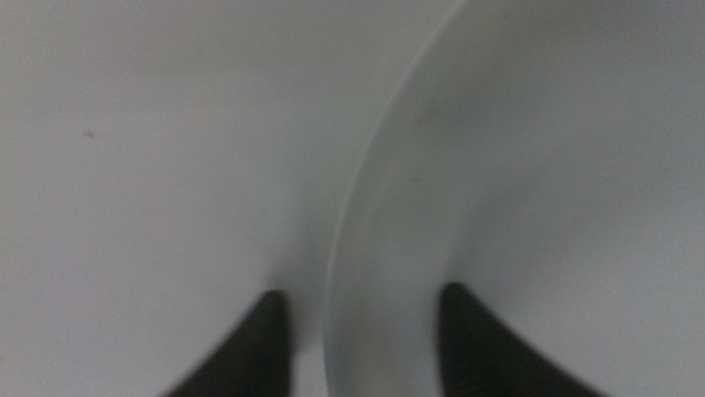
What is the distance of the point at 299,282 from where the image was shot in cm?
11.4

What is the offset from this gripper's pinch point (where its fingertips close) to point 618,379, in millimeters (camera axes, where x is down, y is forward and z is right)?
(14, 7, 63)

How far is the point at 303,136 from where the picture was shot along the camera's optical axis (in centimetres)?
10.7

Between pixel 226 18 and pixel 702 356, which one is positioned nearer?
pixel 226 18

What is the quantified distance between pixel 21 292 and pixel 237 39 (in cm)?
7.2

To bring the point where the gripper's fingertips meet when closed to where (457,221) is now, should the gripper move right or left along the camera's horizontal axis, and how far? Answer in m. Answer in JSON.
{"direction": "right", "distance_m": 0.020}

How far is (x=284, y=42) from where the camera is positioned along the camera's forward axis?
103 millimetres

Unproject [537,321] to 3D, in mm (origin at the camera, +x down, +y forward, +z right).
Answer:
(29, 119, 44)

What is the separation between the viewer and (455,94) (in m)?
0.109

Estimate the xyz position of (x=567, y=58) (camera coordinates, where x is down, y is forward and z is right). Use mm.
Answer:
(-30, 108, 47)

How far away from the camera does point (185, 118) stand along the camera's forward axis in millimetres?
104

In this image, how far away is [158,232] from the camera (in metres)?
0.109

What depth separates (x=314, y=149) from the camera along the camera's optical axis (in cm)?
10.8

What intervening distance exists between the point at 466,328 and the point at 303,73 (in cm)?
6.1

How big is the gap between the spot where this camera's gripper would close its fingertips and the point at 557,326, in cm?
4.5

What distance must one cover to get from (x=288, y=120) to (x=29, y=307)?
0.231 feet

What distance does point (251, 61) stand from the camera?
0.103 meters

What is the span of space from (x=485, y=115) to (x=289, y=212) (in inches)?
1.90

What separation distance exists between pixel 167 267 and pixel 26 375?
41mm

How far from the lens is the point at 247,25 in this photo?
0.335 ft

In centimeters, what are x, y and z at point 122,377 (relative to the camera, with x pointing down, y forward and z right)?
(4.1, 11.5, -5.3)
